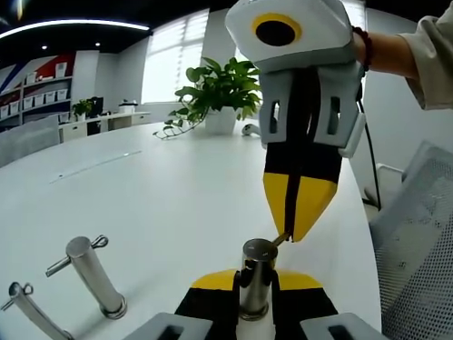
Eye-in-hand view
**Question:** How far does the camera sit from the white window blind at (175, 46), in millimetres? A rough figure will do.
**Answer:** Approximately 2698 mm

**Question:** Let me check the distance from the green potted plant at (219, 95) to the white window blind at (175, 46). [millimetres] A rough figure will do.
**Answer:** Approximately 3276 mm

